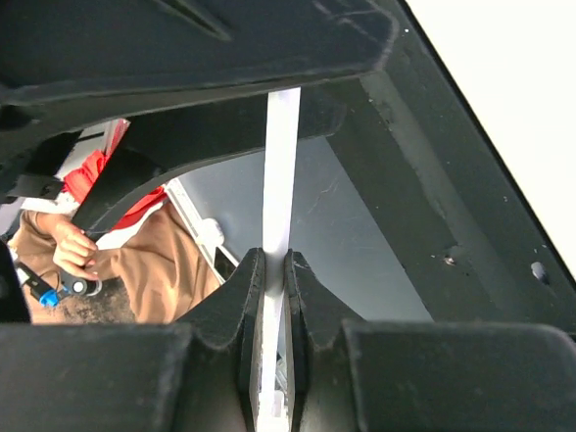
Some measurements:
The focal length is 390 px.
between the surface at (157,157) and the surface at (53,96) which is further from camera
The surface at (157,157).

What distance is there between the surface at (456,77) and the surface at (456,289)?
~18.4cm.

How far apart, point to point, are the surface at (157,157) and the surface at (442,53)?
~21.4cm.

